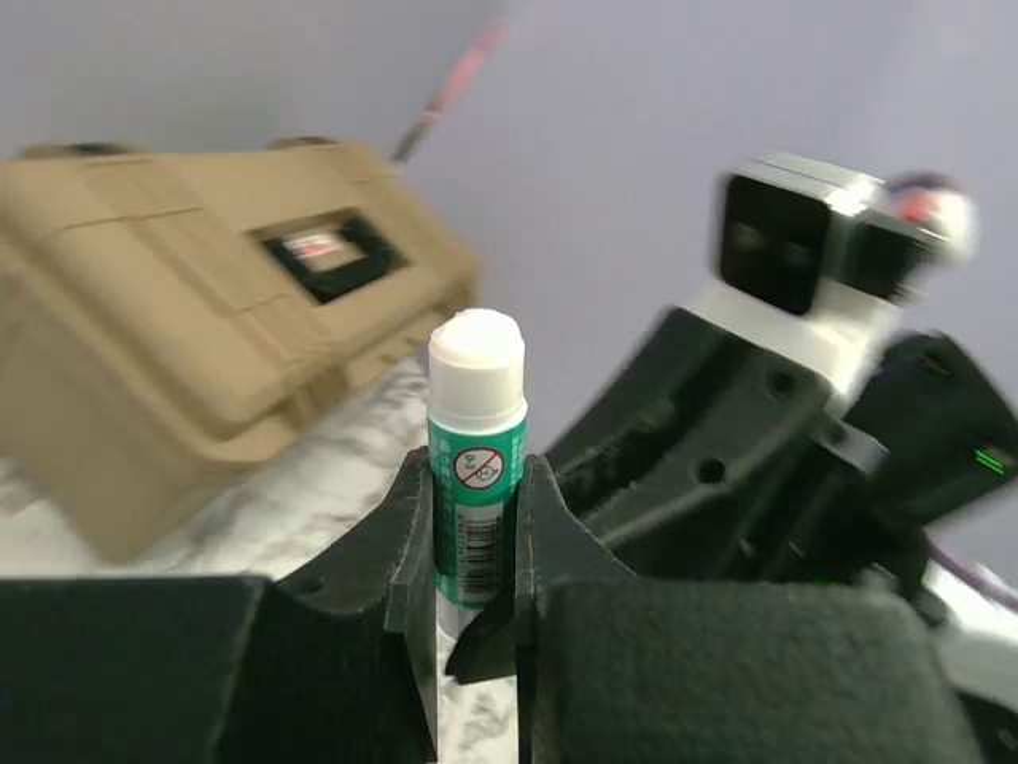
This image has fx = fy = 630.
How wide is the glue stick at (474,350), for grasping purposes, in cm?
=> I'd estimate 1.7 cm.
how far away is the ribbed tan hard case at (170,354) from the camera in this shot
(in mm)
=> The ribbed tan hard case at (170,354) sits about 354 mm away.
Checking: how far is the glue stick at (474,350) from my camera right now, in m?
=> Its depth is about 0.110 m.
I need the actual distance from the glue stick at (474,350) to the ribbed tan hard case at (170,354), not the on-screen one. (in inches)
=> They're about 12.2 in apart.
